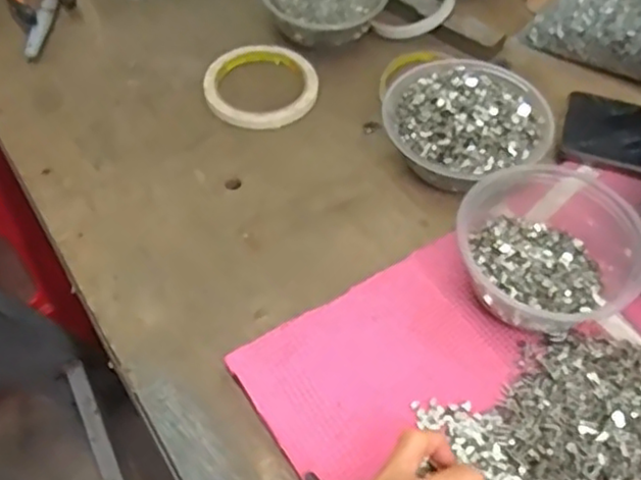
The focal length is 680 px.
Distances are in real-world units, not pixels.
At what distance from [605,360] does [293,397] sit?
196mm

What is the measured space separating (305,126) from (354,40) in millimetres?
107

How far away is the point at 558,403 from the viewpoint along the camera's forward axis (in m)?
0.41

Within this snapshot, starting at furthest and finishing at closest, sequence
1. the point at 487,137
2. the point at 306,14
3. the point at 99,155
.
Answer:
the point at 306,14
the point at 99,155
the point at 487,137

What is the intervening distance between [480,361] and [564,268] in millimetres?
85

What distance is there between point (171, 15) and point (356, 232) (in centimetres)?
30.6

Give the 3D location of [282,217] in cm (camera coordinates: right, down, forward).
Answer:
(-2.9, -1.7, 52.0)

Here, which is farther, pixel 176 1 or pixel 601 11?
pixel 176 1

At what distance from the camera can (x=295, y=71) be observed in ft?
2.02

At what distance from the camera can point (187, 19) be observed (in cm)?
64.7

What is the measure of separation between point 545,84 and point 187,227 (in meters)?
0.35

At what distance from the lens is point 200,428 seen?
0.42m

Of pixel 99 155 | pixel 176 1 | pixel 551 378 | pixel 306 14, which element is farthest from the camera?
pixel 176 1

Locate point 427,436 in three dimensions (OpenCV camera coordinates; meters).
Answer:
(0.056, 0.104, 0.364)

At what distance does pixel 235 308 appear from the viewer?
468mm

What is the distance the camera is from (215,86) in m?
0.59

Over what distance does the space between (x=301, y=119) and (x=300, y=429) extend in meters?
0.28

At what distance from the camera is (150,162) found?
544 mm

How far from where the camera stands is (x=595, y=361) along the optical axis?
1.411 ft

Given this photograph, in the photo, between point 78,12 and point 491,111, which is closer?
point 491,111

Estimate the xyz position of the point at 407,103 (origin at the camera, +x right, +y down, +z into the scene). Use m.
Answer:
(0.065, -0.102, 0.515)

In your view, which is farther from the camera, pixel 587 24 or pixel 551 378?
pixel 587 24

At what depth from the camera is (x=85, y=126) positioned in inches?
22.26
